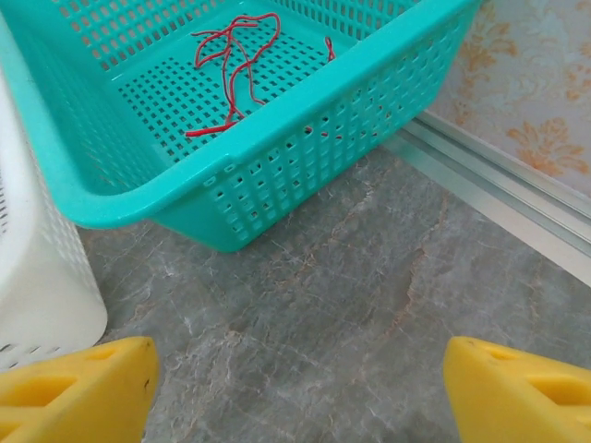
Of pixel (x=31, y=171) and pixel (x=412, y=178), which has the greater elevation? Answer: pixel (x=31, y=171)
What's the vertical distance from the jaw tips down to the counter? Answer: 9.7 cm
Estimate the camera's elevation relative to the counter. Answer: 19.2 cm
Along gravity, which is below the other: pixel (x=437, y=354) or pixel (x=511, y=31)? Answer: pixel (x=437, y=354)
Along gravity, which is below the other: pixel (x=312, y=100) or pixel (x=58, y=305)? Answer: pixel (x=58, y=305)
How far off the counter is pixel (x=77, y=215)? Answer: 10.5 cm
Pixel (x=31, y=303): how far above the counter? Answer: 7.2 cm
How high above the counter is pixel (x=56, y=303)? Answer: 5.8 cm
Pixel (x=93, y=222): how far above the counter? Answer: 10.4 cm
